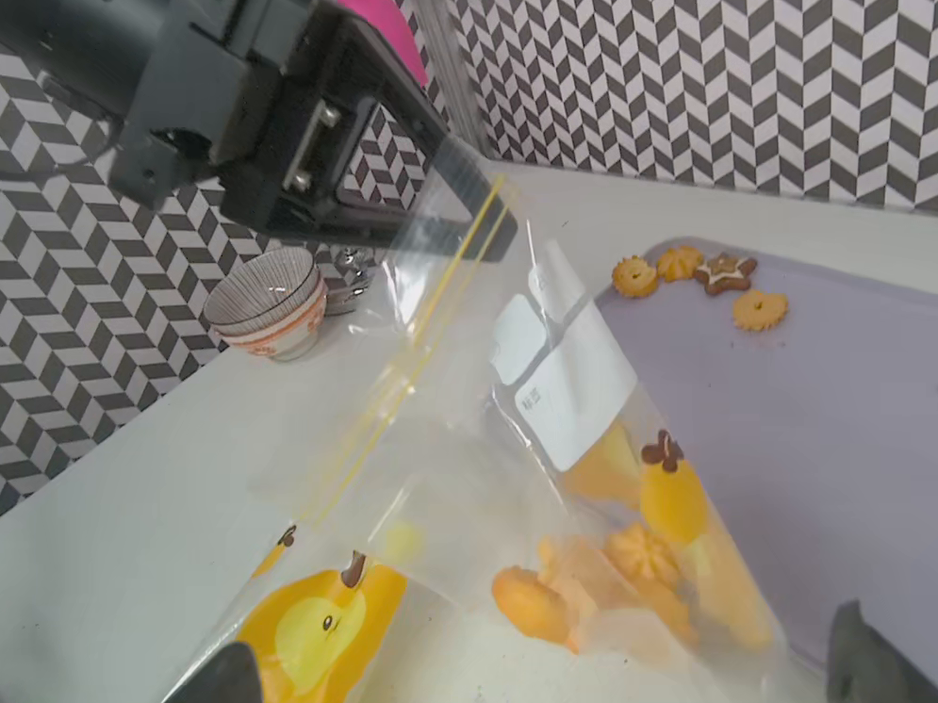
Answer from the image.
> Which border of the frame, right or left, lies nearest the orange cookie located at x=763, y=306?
Right
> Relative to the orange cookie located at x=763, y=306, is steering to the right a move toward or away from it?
Toward
